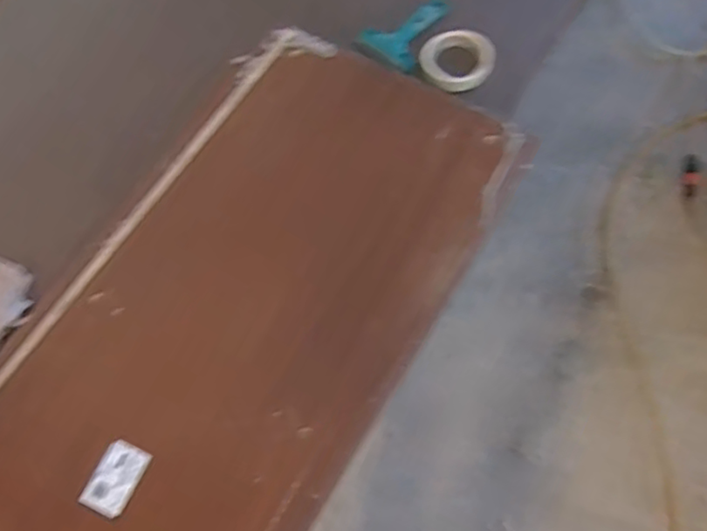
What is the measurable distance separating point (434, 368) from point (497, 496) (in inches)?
10.95

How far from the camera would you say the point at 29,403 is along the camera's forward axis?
25.20 inches

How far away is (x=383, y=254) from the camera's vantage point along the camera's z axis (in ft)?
2.21

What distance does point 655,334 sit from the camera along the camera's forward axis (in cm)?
135.8

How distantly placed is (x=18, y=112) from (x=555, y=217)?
1126mm

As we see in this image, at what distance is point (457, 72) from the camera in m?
0.89

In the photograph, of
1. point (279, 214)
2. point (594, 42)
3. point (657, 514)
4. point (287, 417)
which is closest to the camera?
point (287, 417)

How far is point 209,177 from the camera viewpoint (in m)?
0.74

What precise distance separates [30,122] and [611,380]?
1.15 m

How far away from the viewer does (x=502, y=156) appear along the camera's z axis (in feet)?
2.30

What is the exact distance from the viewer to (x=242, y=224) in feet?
2.34

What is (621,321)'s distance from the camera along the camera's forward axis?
1.33m

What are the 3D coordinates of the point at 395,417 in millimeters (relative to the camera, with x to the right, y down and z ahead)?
(87, 310, 1290)

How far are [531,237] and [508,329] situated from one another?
0.25 m

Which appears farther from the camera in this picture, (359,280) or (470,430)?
(470,430)

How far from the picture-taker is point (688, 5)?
1.69 metres

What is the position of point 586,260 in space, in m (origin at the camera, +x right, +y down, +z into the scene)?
(0.527, -0.011, 1.428)

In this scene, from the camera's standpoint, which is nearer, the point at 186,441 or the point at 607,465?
the point at 186,441

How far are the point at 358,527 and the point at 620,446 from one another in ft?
1.76

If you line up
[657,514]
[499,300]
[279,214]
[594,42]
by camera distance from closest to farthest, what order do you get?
[279,214] → [657,514] → [499,300] → [594,42]

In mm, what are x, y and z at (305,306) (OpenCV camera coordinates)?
(-51, 42, 659)

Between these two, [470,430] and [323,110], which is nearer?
[323,110]

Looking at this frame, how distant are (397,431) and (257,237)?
71.8cm
